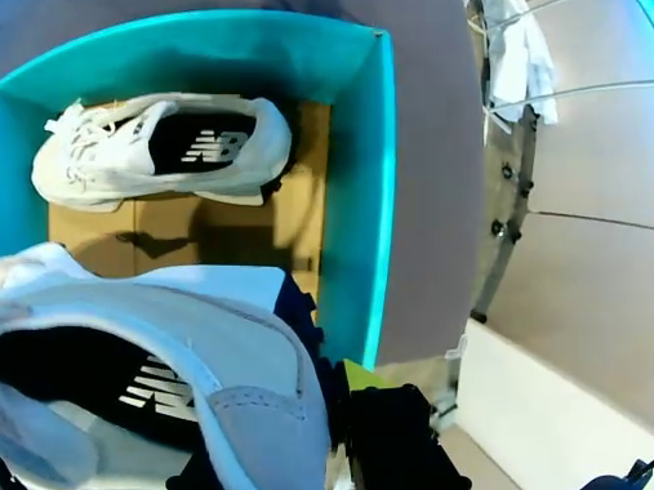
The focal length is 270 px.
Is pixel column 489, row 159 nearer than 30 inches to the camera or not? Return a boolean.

False

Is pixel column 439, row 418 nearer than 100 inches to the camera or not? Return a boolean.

True

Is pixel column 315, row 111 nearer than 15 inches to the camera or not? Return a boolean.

True

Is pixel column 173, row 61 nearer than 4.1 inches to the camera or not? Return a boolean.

False

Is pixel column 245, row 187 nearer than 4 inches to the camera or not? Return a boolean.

False

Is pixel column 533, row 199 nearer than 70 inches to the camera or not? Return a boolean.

True

